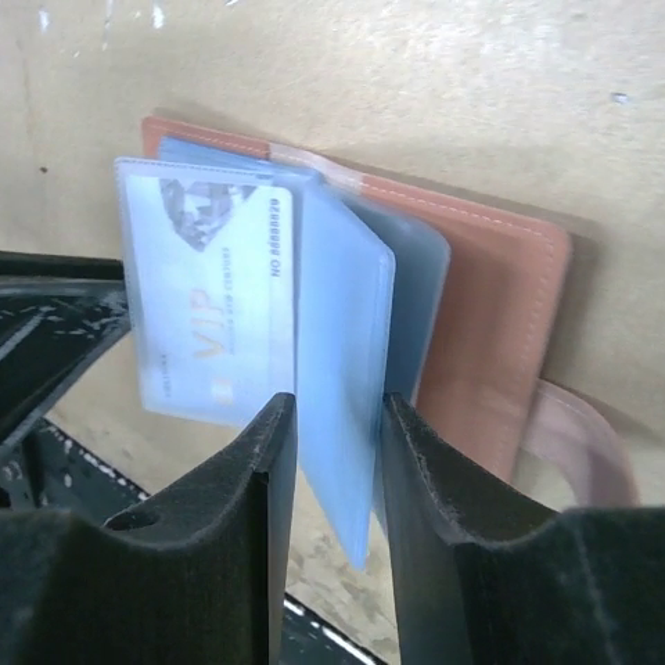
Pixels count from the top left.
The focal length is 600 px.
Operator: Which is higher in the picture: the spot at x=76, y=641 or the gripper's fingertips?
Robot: The gripper's fingertips
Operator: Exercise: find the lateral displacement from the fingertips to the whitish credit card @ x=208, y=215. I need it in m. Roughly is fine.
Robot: Left by 0.04 m
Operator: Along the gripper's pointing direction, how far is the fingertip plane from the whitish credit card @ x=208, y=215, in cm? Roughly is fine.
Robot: ~7 cm
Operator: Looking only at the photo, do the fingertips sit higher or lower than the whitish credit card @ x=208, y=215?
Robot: Lower
